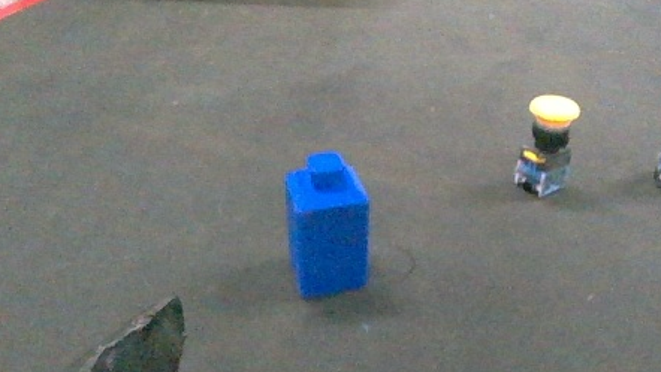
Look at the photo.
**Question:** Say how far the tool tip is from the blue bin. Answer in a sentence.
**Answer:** Measured from the fingertips, the blue bin is 0.284 meters away.

